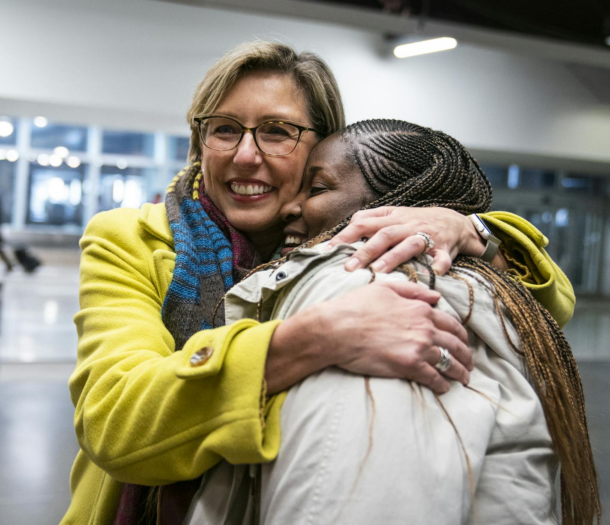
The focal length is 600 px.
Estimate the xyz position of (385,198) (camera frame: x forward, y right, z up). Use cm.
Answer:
(151, 20, 16)

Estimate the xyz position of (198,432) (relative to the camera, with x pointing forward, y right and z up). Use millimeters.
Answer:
(1140, -202, -320)

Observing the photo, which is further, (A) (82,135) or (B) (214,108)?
(A) (82,135)

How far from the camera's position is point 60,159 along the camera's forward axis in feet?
67.1

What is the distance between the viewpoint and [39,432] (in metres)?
4.11

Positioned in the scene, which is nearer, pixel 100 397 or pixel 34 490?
pixel 100 397

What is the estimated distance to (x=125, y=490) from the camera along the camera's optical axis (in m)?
1.49

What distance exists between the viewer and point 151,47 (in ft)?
24.3

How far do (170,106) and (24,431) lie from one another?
4.71m

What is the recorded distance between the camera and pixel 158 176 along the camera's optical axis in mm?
20906

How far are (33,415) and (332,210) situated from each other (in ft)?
12.1

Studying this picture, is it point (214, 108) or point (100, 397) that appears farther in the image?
point (214, 108)

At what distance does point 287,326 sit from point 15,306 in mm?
9250

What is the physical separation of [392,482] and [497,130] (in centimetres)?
921

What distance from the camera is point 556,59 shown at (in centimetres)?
919

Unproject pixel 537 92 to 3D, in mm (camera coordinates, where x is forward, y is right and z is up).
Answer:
(9703, 3732, 2734)

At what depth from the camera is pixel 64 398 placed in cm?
494

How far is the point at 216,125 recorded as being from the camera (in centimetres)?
187

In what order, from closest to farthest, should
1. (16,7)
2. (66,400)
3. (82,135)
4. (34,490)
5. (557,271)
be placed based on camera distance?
(557,271), (34,490), (66,400), (16,7), (82,135)

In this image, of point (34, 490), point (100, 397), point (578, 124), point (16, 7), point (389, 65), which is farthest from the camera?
point (578, 124)

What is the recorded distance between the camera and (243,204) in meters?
1.86

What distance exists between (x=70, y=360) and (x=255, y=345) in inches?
211

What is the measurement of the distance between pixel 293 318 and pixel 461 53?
8.96 metres
